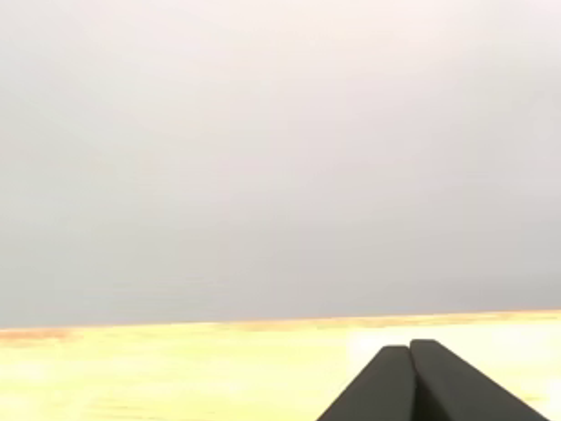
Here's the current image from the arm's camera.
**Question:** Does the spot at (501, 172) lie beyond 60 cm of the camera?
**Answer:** yes

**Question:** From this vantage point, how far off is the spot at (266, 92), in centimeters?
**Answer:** 98.7

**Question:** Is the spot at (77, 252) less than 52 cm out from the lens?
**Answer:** no

